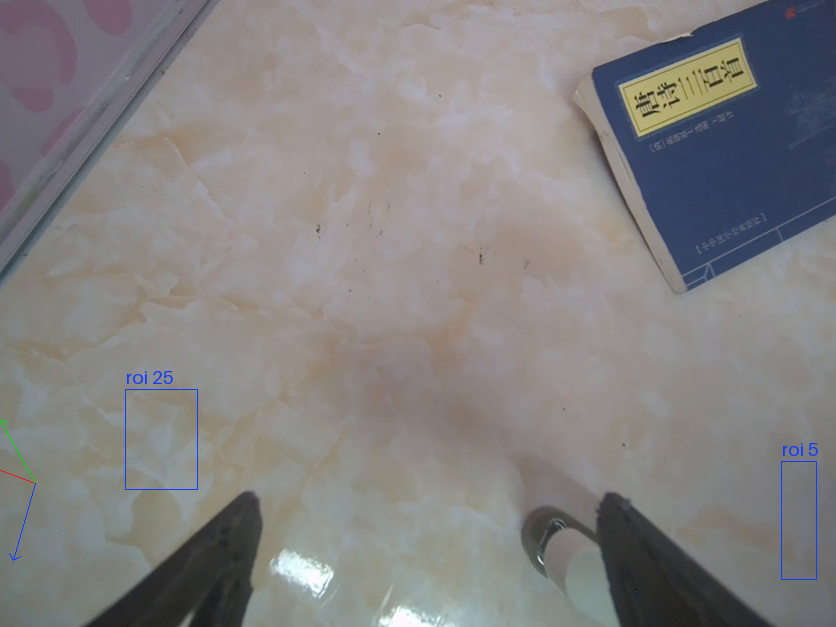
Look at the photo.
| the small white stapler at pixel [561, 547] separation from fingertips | 8.3 centimetres |
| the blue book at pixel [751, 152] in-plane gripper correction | right: 19.7 centimetres, up: 7.4 centimetres |
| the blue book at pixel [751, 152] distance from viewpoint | 20.9 centimetres |
